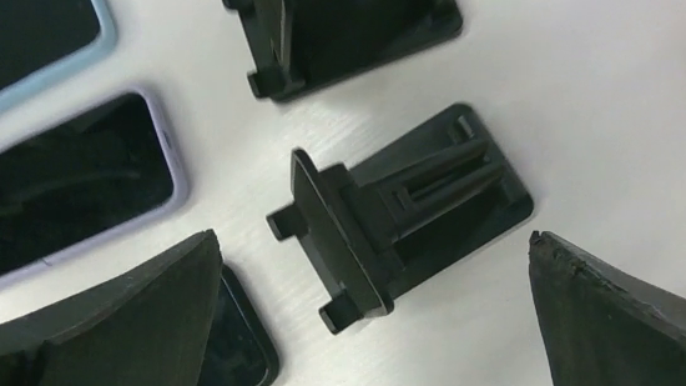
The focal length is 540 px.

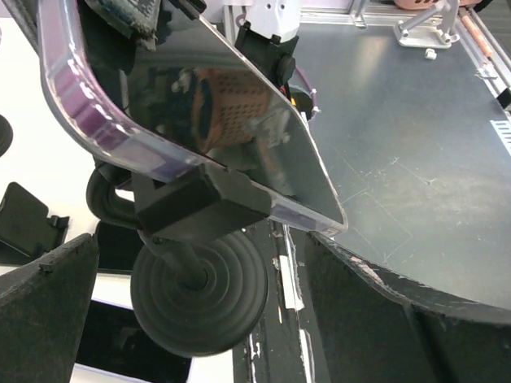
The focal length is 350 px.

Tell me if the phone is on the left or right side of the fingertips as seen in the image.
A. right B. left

B

